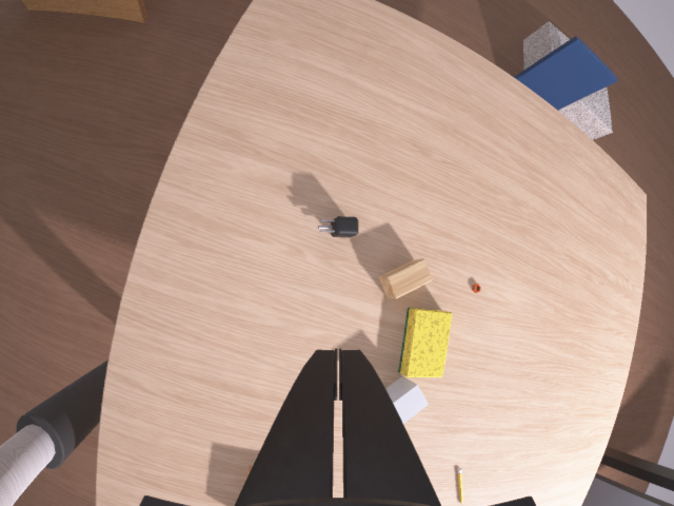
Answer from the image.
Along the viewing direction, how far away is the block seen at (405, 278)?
Around 17.4 inches.

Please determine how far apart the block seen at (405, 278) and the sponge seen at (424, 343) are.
Just about 3.8 inches.

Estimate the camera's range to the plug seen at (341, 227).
It's 16.4 inches away.

